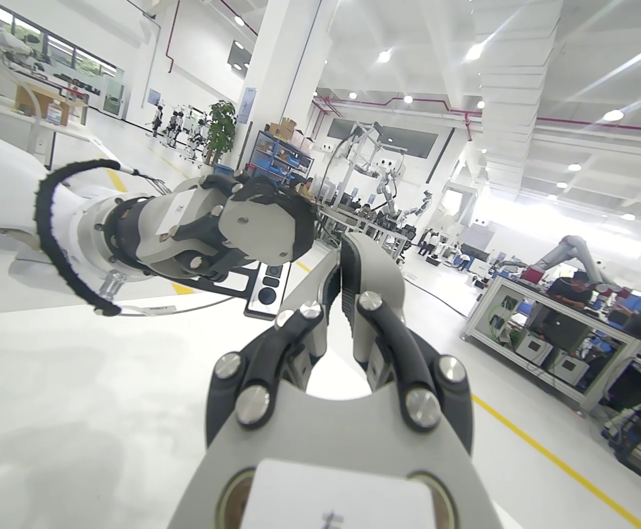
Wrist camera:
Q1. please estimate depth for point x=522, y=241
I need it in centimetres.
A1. 576

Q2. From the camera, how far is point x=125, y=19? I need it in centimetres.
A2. 576

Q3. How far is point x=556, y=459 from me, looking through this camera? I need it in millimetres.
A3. 1566

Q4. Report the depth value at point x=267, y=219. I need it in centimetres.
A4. 13

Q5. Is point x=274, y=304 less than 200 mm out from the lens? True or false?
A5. False

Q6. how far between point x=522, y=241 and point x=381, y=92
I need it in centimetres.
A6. 562

